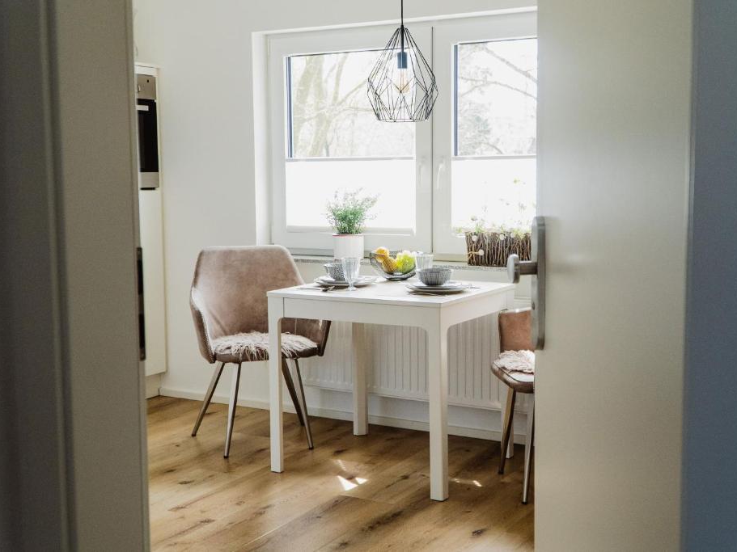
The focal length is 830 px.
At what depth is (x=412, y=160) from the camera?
4270mm

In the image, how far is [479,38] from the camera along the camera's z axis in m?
3.98

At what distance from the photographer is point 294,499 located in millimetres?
3252

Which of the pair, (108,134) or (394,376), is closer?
(108,134)

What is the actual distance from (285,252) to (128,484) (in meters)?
3.18

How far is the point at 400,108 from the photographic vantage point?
397 centimetres

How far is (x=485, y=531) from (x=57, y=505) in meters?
2.19

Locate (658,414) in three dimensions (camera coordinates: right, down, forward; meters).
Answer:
(0.21, 0.10, 0.59)

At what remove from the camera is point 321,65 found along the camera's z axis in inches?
176

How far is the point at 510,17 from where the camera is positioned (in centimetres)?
389

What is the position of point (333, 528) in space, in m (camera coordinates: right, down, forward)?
(-0.12, 0.90, 2.94)

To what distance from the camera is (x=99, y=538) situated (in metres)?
1.00

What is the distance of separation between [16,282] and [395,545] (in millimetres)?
2101

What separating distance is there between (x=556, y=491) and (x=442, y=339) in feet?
7.12

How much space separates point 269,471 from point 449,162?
68.2 inches

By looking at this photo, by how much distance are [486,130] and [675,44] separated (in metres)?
3.55

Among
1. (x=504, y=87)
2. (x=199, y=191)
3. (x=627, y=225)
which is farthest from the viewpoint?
(x=199, y=191)

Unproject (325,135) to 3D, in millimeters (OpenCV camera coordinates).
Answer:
(-232, -764, 4509)

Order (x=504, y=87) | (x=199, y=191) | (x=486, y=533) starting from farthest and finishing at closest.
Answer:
(x=199, y=191)
(x=504, y=87)
(x=486, y=533)

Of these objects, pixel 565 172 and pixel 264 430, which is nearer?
pixel 565 172

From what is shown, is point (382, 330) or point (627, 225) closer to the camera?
point (627, 225)

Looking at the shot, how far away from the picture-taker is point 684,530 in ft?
1.78

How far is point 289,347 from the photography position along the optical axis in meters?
3.81
